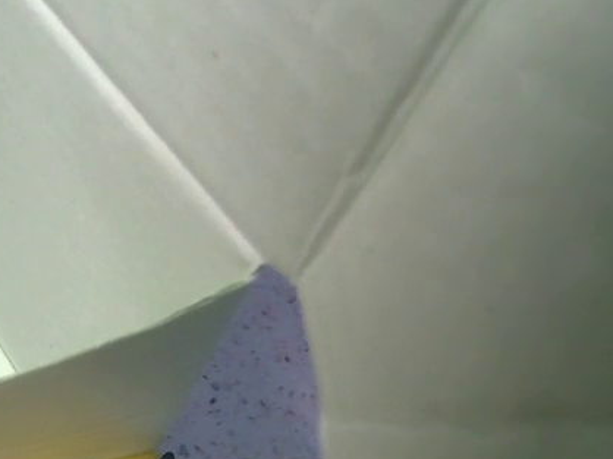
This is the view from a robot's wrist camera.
Find the distance between the spot at pixel (277, 358) and the camera. Give it in cm. Round it.

Looks like 23 centimetres.

From this vantage point, how far off is the spot at pixel (213, 446)? Give it in cm. Round it.

Close to 20 centimetres.

Looking at this photo, what's the depth of the spot at pixel (207, 383)? Give it in cm. Round it.

Roughly 21 centimetres from the viewpoint.

Please determine how far apart the spot at pixel (213, 446) and the spot at pixel (201, 392) are. Give it in cm. Round it.

About 2 centimetres.

What depth does the camera see the spot at pixel (296, 340) at? Give it in cm. Round it.

23 centimetres from the camera.

